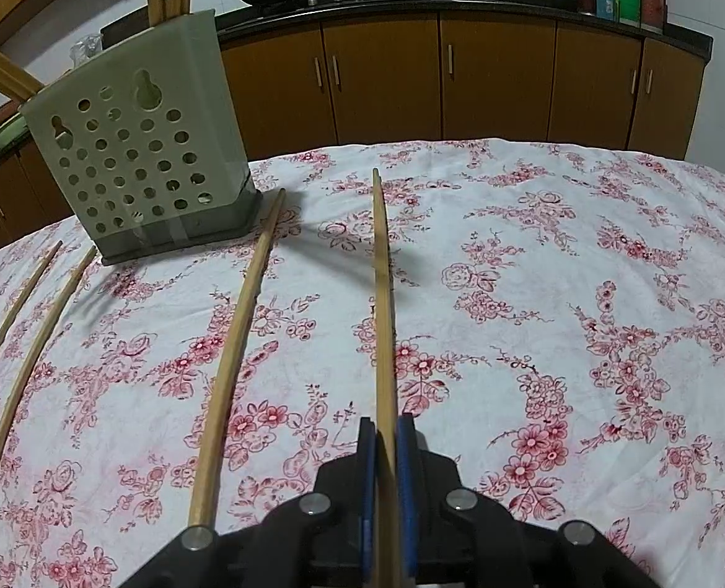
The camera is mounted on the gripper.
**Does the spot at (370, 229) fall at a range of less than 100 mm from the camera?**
No

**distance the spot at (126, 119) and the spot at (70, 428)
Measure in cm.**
It's about 16.7 cm.

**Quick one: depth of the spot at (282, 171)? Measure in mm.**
Around 295 mm.

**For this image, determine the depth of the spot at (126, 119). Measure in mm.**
It's 170 mm away.

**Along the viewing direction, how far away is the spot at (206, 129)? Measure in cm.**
18.5 cm.

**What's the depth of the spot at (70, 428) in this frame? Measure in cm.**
Its depth is about 14.1 cm.

